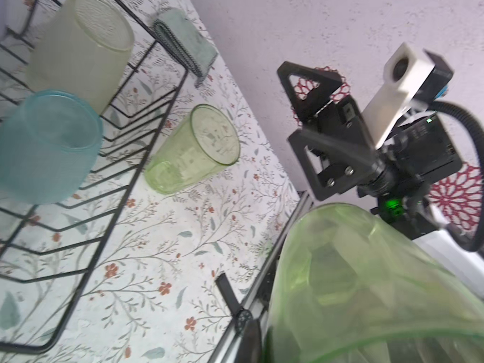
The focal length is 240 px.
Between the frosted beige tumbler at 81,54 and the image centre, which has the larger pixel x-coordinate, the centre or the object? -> The centre.
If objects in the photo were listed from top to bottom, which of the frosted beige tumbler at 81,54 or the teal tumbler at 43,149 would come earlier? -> The frosted beige tumbler.
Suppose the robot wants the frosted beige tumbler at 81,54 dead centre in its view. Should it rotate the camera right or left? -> Left.
